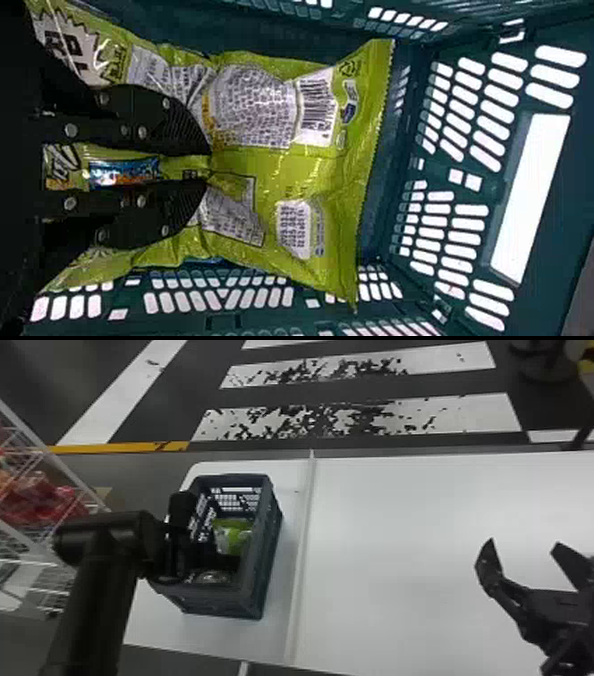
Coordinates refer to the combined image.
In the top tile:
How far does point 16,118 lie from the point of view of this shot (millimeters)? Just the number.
75
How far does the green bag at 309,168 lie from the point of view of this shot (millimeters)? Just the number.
154
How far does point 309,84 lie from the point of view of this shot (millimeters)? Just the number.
148
